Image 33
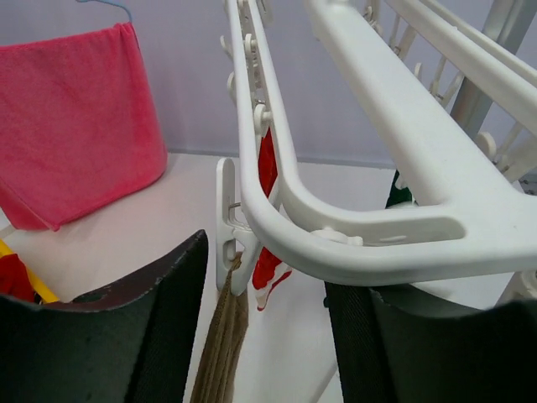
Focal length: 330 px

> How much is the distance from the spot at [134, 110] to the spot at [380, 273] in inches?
Approximately 22.3 inches.
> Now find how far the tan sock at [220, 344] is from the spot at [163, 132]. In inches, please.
Approximately 26.5 inches.
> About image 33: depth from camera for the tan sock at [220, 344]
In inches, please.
Approximately 5.4 inches.
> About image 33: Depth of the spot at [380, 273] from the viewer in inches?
Approximately 3.4 inches.
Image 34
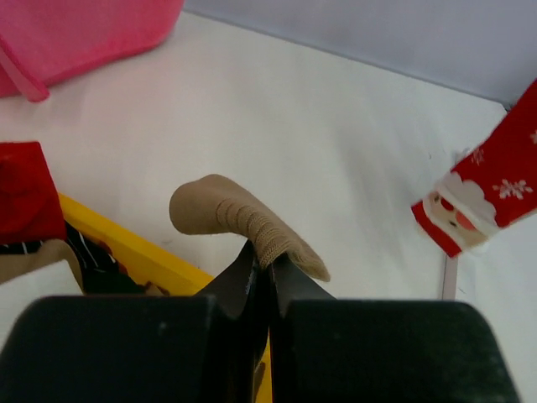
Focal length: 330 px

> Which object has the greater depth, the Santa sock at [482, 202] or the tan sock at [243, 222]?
The Santa sock.
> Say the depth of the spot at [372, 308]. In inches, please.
Approximately 1.3 inches.
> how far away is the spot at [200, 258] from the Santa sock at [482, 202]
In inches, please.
Approximately 10.1 inches.
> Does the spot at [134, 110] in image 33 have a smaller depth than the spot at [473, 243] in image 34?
Nope.
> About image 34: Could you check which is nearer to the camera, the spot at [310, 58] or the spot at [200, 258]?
The spot at [200, 258].
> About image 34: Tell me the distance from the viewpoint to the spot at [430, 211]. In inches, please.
Approximately 12.9 inches.
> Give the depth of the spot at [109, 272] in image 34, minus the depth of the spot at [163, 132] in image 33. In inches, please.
-19.4 inches.
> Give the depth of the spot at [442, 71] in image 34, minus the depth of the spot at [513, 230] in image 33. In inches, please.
22.7 inches.
